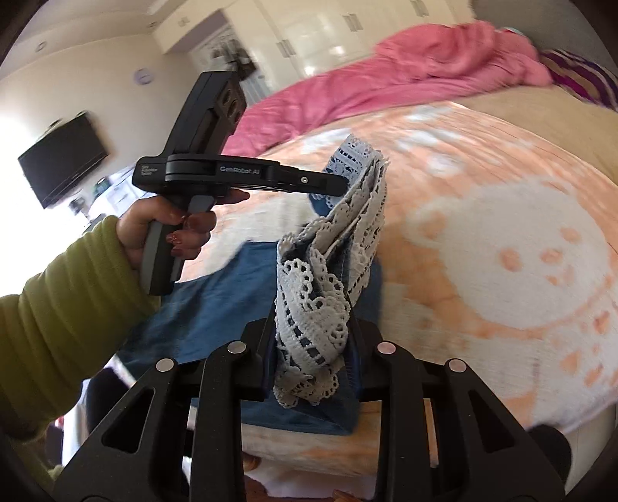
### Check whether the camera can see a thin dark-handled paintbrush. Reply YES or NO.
NO

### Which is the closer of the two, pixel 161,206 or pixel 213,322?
pixel 161,206

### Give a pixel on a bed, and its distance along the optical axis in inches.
483,239, 6.9 in

